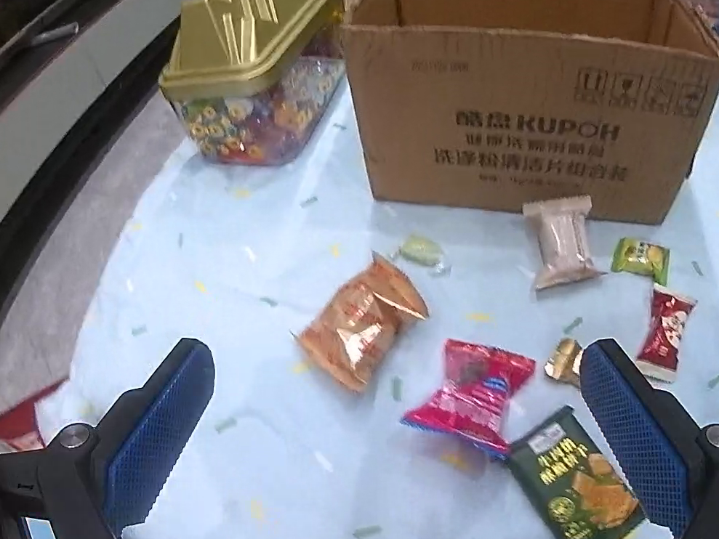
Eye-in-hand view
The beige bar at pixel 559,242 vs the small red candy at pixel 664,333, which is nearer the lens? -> small red candy
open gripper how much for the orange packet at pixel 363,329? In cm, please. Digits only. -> 5
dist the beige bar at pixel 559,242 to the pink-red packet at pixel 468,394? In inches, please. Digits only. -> 5
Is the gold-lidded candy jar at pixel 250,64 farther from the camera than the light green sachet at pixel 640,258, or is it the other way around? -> gold-lidded candy jar
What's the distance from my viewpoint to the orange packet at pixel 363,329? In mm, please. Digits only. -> 251
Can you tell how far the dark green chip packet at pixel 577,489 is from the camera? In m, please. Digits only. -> 0.19
